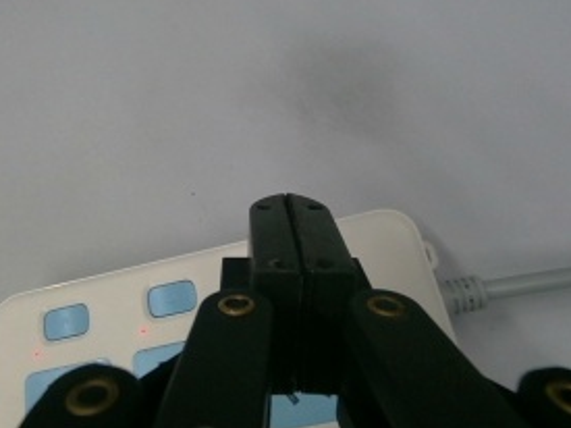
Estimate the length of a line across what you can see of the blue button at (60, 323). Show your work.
Actual span ≈ 1.7 cm
Edge pixels: (45, 326), (88, 318)
Apparent span = √((88 - 45)² + (326 - 318)²) = 44 px
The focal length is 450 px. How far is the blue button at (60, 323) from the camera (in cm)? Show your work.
Distance from the camera = focal length · actual span / apparent span = 450 · 1.7 / 44 = 17.4 cm
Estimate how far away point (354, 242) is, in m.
0.161
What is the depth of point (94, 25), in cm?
25.5
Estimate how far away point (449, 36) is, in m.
0.212
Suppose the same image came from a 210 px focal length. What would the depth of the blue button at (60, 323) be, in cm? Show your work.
Distance from the camera = focal length · actual span / apparent span = 210 · 1.7 / 44 = 8.1 cm
